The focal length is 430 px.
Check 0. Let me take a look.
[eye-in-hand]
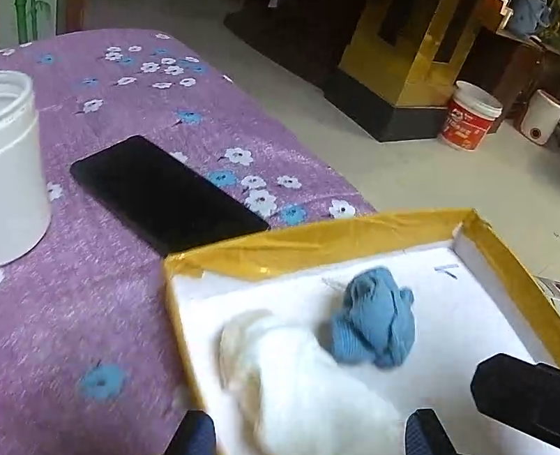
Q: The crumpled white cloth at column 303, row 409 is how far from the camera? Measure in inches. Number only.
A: 7.6
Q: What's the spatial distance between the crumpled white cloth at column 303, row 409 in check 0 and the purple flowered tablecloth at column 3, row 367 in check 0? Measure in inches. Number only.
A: 6.7
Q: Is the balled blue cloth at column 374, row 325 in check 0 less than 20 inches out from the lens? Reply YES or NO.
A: YES
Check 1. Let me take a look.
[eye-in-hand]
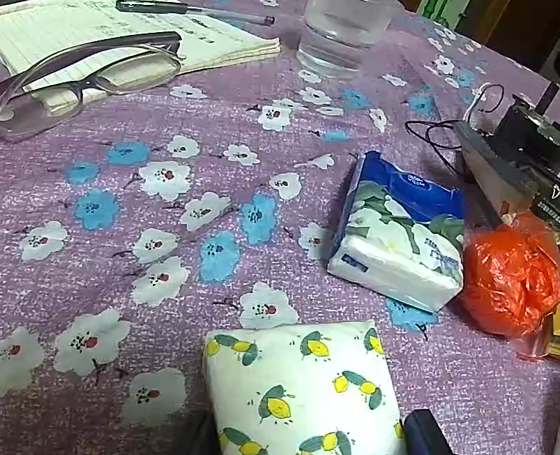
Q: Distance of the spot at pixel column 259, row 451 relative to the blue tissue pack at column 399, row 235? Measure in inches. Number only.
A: 4.1
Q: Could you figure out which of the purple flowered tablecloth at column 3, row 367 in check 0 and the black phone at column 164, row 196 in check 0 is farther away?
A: black phone
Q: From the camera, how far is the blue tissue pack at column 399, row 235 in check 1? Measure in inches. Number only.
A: 6.6
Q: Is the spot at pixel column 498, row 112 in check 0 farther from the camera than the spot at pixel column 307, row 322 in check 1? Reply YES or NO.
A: YES
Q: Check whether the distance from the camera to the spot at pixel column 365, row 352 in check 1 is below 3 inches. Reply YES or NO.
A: NO
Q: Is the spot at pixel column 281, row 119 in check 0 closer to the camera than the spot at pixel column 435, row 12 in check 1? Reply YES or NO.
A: NO
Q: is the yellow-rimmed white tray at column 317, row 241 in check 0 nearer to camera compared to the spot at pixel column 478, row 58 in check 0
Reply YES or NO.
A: YES
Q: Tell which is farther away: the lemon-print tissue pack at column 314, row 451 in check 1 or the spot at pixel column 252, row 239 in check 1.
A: spot at pixel column 252, row 239 in check 1
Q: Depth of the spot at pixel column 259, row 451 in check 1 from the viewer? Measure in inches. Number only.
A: 3.7
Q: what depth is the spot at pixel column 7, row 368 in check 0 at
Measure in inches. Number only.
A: 7.8
